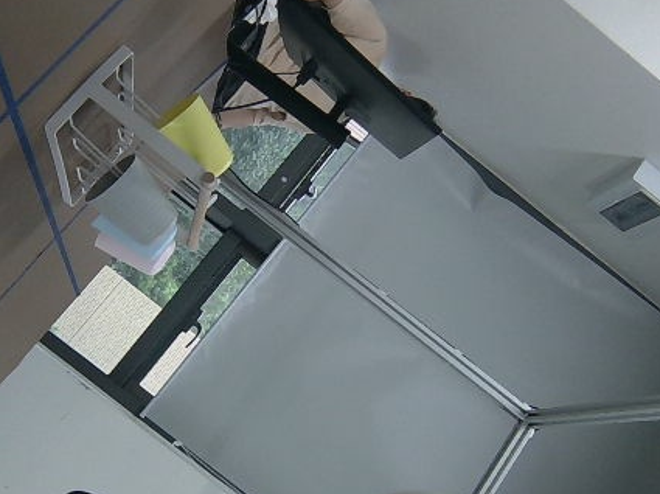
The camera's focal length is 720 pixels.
[request] Measure the yellow cup for me, longest side.
[a] 0.087 metres
[b] 0.123 metres
[reply] [a] 0.087 metres
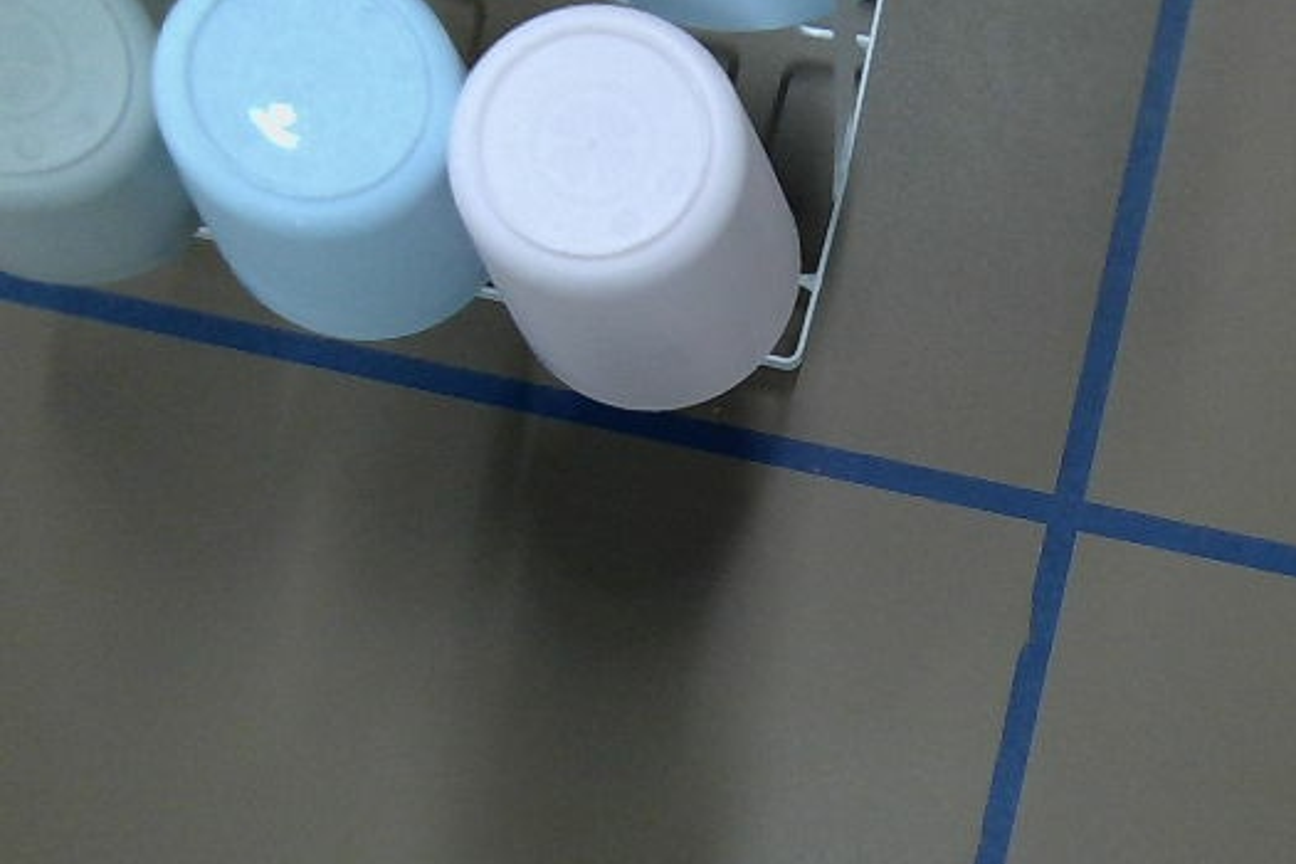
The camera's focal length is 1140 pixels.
[request] Measure the cup at pixel (618, 188) for me, longest side.
[a] 0.097 metres
[b] 0.200 metres
[c] 0.413 metres
[reply] [a] 0.097 metres
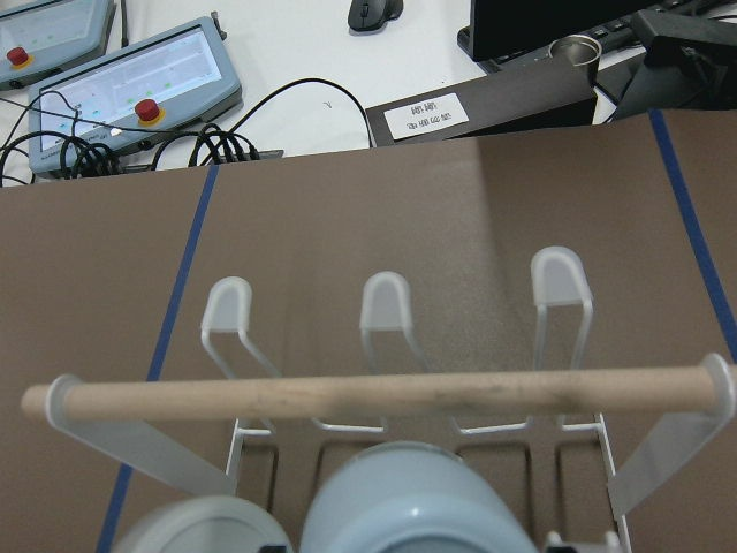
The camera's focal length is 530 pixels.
[request] Measure the wooden dowel for me, longest side.
[a] 0.212 metres
[b] 0.464 metres
[reply] [a] 0.212 metres
